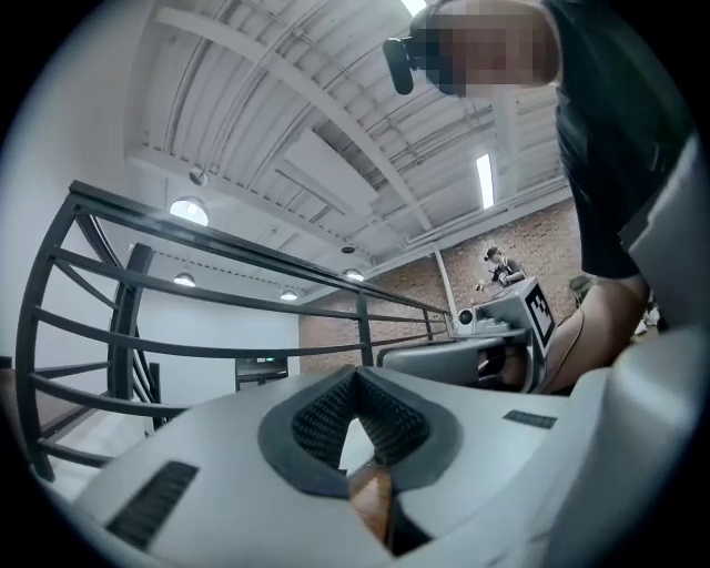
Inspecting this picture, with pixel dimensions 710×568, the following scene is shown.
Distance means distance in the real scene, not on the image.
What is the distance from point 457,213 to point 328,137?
338.7 cm

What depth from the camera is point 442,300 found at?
381.8 cm

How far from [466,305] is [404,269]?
1.926 m

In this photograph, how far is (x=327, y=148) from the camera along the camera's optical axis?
1.848m

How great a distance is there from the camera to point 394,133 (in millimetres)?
1998

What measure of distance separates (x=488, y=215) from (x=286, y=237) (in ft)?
16.813

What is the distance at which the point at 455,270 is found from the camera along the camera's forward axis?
3.711m

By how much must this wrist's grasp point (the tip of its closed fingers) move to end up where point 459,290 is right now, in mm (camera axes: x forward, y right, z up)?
(3442, 2461, -142)

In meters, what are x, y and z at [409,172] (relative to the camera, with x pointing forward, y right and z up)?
(2.642, 1.003, 1.988)

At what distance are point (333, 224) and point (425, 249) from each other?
246.1 cm

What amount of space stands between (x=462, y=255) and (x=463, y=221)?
0.837 metres

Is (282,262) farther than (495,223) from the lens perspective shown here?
No

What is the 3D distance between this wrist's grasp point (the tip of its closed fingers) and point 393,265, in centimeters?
486.4

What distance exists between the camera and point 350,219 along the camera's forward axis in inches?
148.08

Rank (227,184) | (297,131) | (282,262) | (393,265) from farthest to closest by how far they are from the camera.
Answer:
1. (393,265)
2. (227,184)
3. (297,131)
4. (282,262)

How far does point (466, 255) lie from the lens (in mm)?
3618

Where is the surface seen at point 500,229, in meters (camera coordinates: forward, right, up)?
(3.209, 3.556, 1.285)

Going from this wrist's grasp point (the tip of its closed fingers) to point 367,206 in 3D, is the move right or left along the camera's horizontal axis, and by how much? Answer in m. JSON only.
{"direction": "right", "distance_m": 0.234}

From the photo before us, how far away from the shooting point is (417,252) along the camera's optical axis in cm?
435.5

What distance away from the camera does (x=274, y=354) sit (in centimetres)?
61.7

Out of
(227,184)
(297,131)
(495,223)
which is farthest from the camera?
(495,223)

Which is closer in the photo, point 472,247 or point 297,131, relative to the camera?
point 297,131

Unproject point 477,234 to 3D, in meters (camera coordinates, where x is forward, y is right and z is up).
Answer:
(3.515, 3.037, 1.168)

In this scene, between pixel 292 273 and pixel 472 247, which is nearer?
pixel 292 273

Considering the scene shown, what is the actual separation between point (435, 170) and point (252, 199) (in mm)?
3437

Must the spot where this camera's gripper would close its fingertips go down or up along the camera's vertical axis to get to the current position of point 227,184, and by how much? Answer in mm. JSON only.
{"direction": "up", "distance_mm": 1765}

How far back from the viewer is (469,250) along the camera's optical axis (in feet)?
11.798
